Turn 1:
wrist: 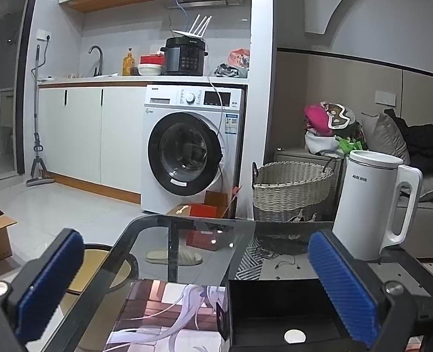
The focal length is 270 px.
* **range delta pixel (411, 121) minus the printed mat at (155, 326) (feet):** 5
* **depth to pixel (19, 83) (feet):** 6
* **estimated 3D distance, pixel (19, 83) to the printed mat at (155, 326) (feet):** 8
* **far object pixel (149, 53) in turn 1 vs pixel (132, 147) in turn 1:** pixel (149, 53) in turn 1
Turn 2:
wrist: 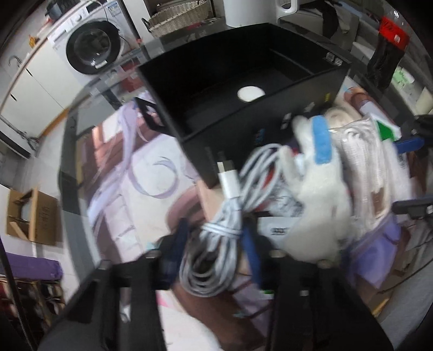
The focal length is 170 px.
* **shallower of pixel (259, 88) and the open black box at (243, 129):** open black box at (243, 129)
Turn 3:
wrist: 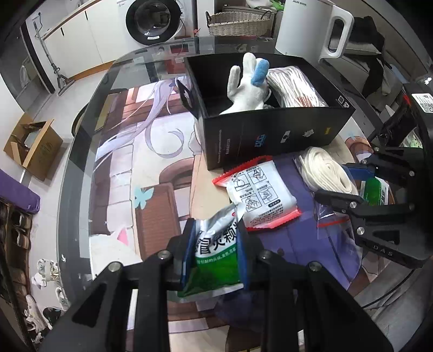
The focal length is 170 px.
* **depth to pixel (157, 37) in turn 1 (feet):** 7
